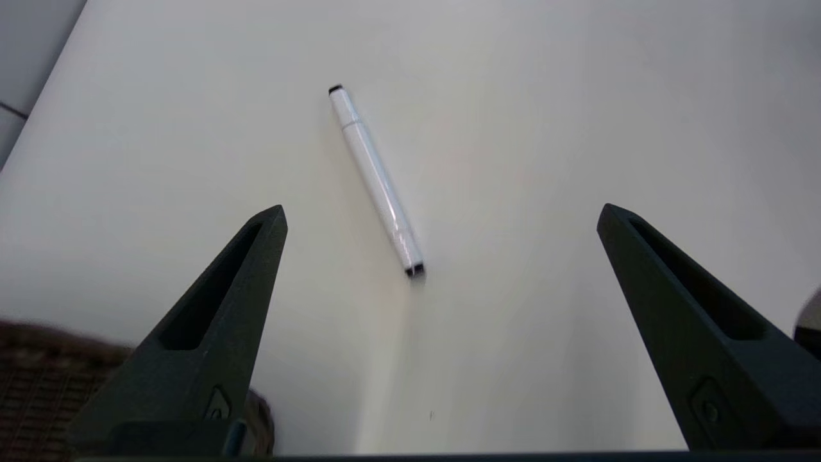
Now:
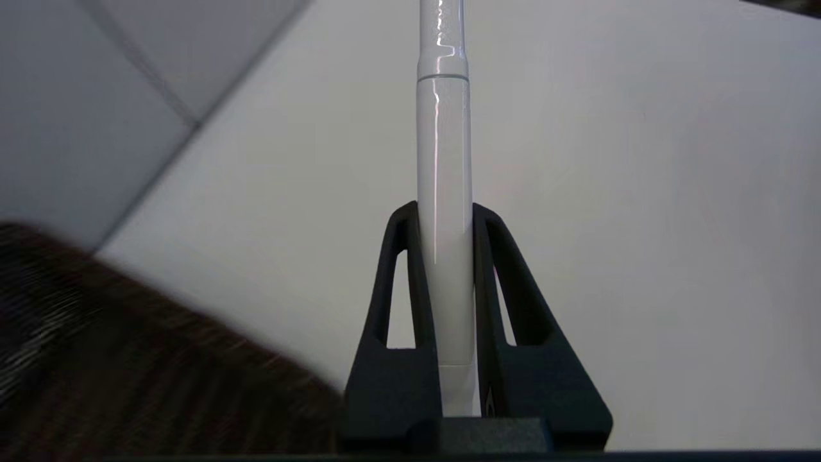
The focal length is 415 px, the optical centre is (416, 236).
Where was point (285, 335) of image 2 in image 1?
hidden
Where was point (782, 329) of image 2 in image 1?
[728, 170]
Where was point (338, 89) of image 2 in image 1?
[177, 28]
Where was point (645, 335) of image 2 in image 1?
[579, 218]
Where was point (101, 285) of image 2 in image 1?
out of view
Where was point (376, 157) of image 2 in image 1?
[237, 96]
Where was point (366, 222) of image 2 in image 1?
[241, 175]
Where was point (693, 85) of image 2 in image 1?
out of view
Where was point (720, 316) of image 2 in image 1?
[658, 173]
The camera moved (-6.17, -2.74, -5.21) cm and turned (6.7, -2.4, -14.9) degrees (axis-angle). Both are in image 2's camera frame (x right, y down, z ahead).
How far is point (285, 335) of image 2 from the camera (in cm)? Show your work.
In image 1: hidden, so can't triangulate
Depth ~ 33.6 cm
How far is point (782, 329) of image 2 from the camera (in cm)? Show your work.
In image 1: (728, 170)
Lens distortion: small
With the camera's turn undone = (728, 170) rotated by (-6.7, 2.4, 14.9) degrees = (756, 304)
Disparity in x = 756 - 782 = -26 px
Pixels from centre = 756 - 416 = 340 px
Depth = (focal length * move right - pixels from centre * move ahead) / disparity = (415 * (-6.17) - 340 * (-5.21)) / (-26) = (-2560.55 - (-1771.4)) / (-26) = -789.15 / (-26) = 30.4 cm
